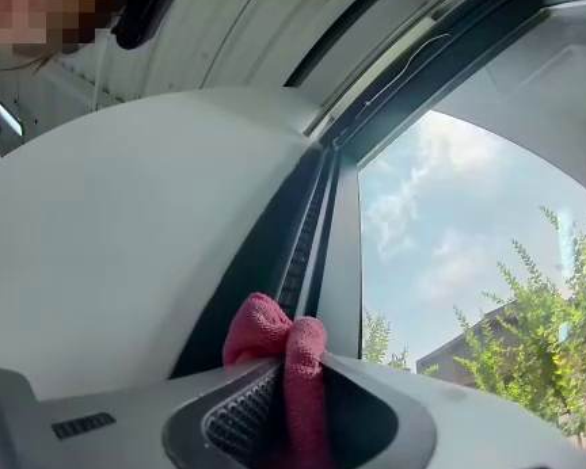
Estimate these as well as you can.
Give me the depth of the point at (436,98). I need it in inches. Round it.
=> Approximately 14 in.
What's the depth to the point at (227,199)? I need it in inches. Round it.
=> The depth is 9 in.
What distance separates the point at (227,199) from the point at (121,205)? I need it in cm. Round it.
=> The distance is about 11 cm.
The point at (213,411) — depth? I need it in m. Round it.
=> Roughly 0.05 m from the viewpoint.
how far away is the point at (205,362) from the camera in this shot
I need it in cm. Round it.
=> Roughly 11 cm.
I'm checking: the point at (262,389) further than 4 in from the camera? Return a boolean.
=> False
